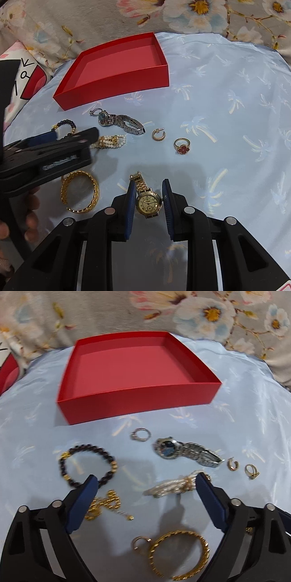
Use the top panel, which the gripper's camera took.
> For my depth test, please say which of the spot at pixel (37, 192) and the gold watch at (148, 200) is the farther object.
The spot at pixel (37, 192) is farther.
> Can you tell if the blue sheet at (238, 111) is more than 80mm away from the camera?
yep
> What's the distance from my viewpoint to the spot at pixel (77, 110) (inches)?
Looks like 10.4in.
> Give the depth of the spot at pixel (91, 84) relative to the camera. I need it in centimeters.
Close to 22.7cm.
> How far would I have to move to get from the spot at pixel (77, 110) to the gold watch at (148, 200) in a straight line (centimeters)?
24.6cm or so.
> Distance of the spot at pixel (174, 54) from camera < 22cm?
nope
